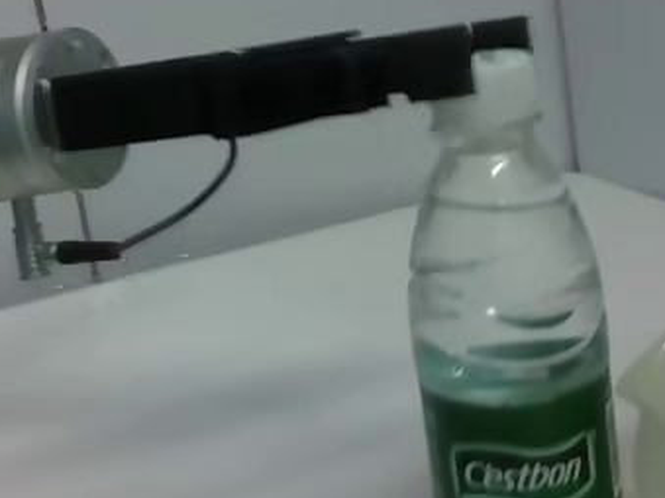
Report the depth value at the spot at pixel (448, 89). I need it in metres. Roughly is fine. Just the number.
0.33

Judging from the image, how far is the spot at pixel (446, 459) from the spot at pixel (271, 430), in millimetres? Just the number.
187

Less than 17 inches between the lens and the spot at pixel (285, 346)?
No

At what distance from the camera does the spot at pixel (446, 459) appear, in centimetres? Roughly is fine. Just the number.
37

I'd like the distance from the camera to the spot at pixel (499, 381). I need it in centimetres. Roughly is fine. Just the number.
35

